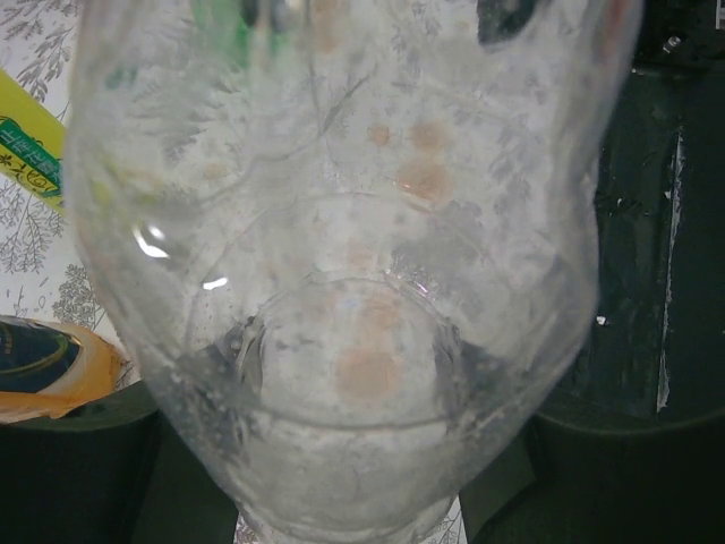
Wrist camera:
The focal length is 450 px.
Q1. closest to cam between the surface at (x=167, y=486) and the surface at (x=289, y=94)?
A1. The surface at (x=167, y=486)

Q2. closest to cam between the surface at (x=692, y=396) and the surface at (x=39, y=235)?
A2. The surface at (x=692, y=396)

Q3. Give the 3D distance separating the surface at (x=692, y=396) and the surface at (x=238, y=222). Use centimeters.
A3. 31.2 centimeters

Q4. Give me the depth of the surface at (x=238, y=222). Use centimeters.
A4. 29.4 centimeters

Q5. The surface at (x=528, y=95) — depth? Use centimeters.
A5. 33.2 centimeters

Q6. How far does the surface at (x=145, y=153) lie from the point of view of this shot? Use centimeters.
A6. 31.0 centimeters

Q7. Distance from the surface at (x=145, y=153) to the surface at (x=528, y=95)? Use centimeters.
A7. 28.3 centimeters

